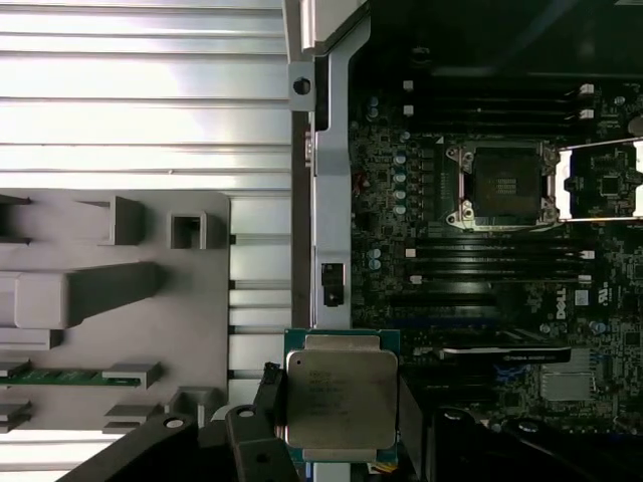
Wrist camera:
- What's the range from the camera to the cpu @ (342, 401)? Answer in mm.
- about 151 mm
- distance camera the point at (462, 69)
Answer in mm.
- about 327 mm
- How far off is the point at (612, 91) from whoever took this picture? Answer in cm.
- about 33.8 cm
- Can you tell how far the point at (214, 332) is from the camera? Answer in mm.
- about 344 mm
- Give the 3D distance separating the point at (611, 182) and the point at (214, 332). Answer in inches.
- about 14.4 in
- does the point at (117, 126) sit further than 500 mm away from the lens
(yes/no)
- no
